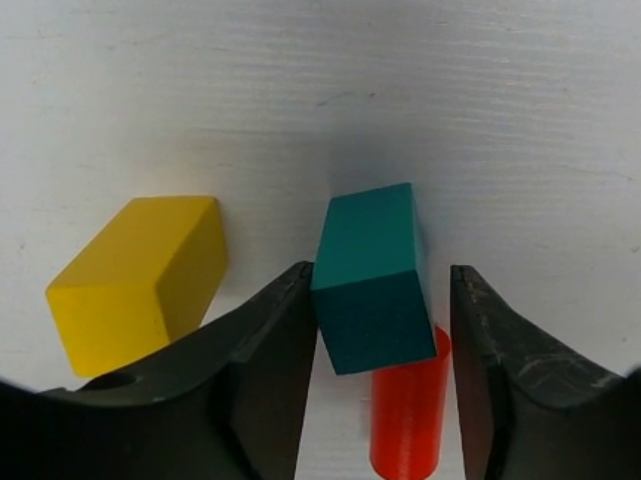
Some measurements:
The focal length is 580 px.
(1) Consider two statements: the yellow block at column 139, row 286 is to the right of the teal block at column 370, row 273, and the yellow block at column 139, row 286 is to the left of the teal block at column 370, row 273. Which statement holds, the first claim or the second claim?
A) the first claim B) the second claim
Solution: B)
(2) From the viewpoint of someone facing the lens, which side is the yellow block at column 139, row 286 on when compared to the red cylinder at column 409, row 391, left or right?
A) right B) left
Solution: A)
